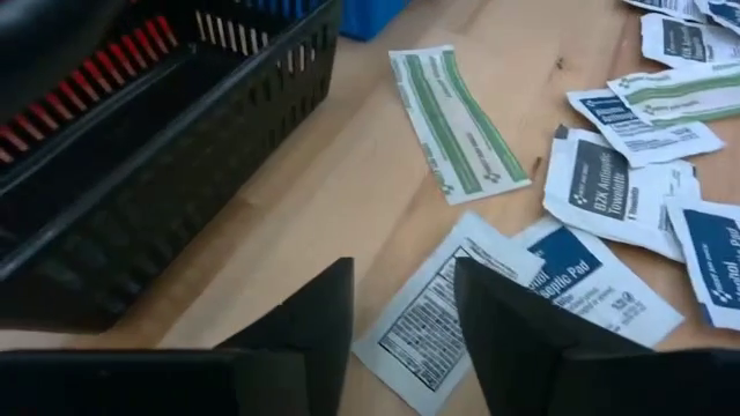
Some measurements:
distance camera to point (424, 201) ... 14.4 centimetres
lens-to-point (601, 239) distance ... 13.4 centimetres
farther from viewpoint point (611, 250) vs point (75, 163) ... Point (75, 163)
